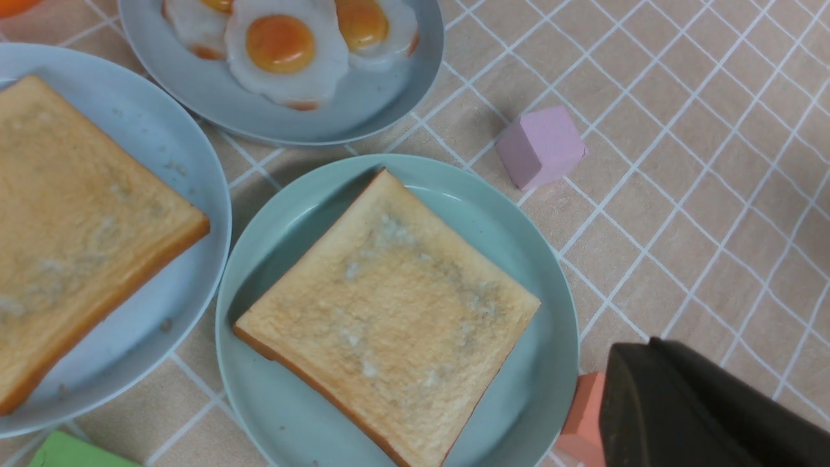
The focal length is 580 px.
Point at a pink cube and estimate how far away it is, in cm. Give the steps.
Pixel: (540, 146)
Opposite edges: (504, 165), (576, 129)
Apparent size = sqrt((576 - 504)^2 + (165 - 129)^2) = 80 px
Physical size: about 4.7 cm
Depth = focal length * physical size / apparent size = 580 * 4.7 / 80 = 34.1 cm
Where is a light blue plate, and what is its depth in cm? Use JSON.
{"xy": [301, 432], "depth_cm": 27.5}
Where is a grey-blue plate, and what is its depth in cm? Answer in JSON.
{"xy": [379, 96], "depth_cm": 36.2}
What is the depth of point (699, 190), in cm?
41.1
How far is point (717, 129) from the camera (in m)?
0.440
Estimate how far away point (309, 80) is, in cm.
34.7
